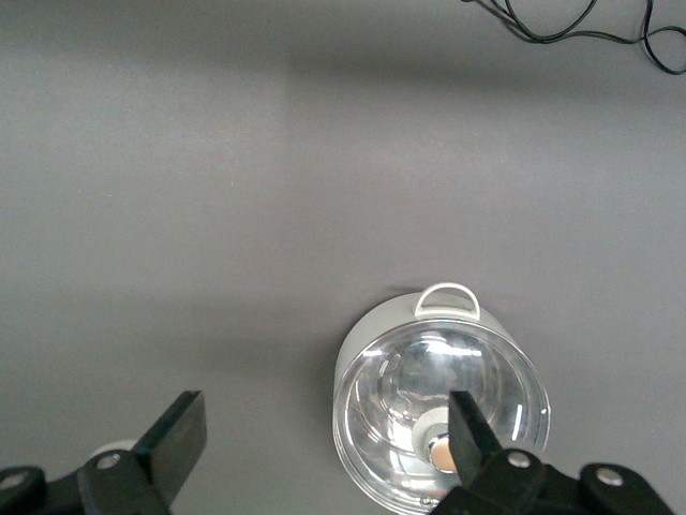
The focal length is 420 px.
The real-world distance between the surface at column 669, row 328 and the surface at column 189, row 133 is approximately 71cm.
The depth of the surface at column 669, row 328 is 57cm.
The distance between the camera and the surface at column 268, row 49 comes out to 54cm.
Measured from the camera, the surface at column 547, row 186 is 55cm away.
